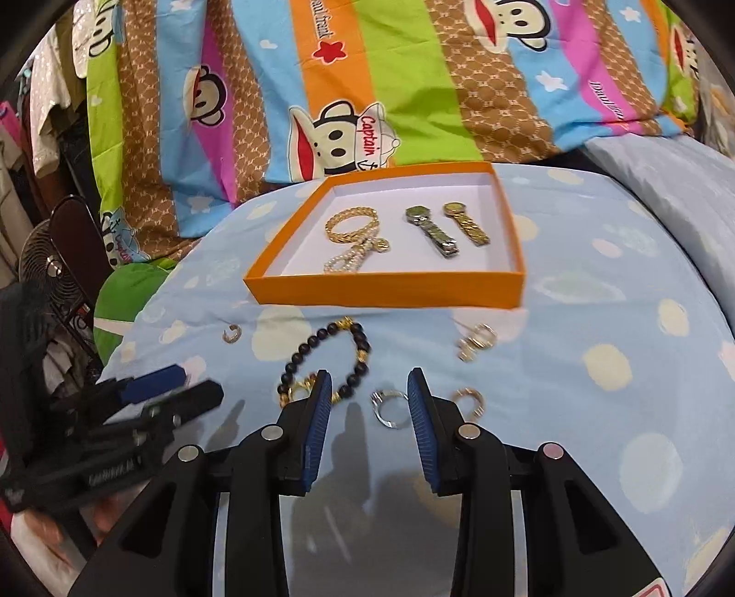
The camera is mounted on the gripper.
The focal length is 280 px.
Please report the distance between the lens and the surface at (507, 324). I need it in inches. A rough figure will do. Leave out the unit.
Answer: 6
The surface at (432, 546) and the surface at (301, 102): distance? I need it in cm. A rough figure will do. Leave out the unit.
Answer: 62
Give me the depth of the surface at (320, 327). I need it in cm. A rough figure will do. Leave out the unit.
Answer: 20
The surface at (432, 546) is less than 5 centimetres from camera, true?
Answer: No
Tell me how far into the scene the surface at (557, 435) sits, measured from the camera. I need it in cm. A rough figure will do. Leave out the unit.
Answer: 11
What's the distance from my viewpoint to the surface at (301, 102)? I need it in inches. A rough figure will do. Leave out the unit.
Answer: 17
